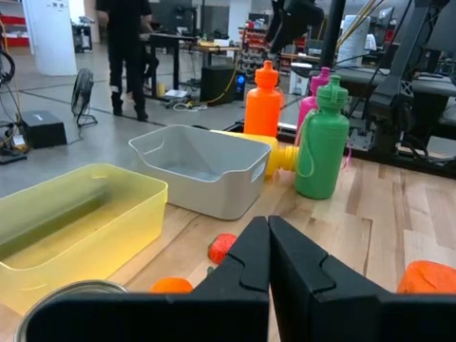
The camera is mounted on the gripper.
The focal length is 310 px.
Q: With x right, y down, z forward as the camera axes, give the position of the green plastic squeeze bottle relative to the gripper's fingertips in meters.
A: 0.119, -0.086, 0.357
